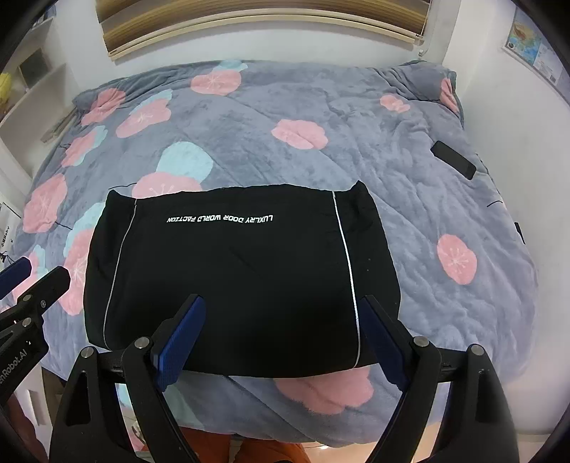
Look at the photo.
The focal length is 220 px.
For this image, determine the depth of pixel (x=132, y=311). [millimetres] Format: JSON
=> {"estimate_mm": 264}
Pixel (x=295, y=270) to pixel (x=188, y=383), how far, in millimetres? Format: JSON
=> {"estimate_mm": 246}
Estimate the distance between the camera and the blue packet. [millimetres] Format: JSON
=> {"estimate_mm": null}
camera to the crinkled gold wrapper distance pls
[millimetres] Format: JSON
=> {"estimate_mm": null}
